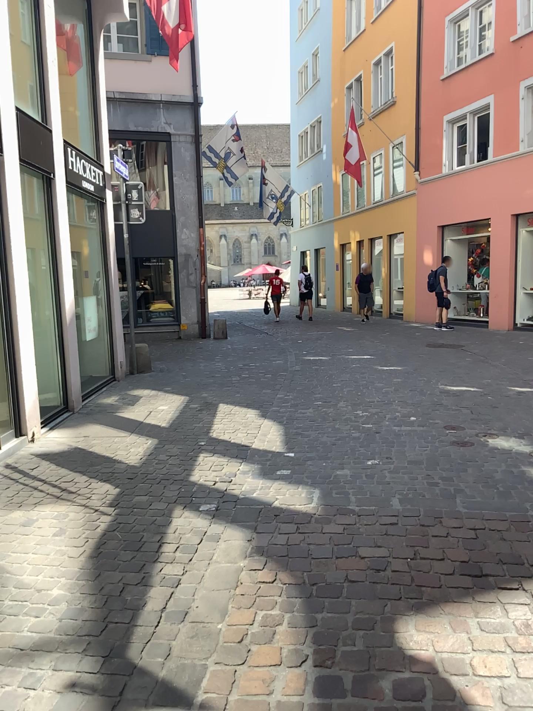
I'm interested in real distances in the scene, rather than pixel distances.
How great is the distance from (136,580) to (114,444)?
2.30 m

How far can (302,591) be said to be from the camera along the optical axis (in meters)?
2.49

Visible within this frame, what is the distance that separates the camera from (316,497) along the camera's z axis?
3564 millimetres

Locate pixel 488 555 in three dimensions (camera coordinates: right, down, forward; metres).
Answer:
(1.02, 0.93, 2.73)

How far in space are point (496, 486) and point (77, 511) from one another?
251 centimetres

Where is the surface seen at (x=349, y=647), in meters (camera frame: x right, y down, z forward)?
(0.29, 1.04, 2.10)

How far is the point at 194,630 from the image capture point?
2.28m

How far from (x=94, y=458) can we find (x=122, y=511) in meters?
1.13

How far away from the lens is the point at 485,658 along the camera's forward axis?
2.01 meters

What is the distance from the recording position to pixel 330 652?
208 cm

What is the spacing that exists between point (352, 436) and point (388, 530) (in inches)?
71.7

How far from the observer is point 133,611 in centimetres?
242

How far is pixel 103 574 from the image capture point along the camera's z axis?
2.70 meters

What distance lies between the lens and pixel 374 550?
283 centimetres

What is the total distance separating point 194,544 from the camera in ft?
9.84

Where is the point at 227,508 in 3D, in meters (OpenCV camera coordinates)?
(-0.23, 0.90, 3.46)
